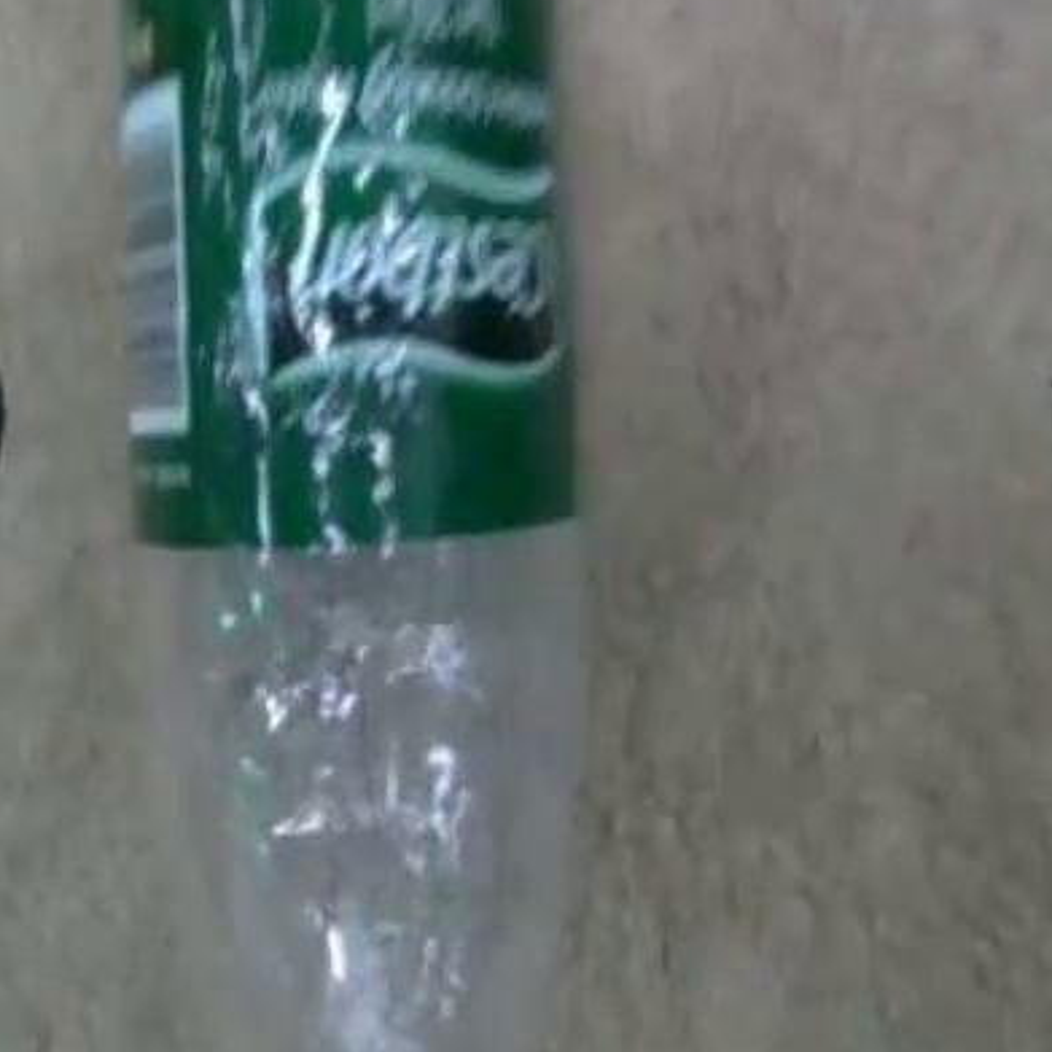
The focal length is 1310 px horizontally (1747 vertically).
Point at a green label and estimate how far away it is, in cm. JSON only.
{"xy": [343, 243], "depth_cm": 14.0}
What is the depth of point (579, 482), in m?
0.200
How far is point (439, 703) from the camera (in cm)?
15.4
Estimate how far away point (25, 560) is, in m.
0.201
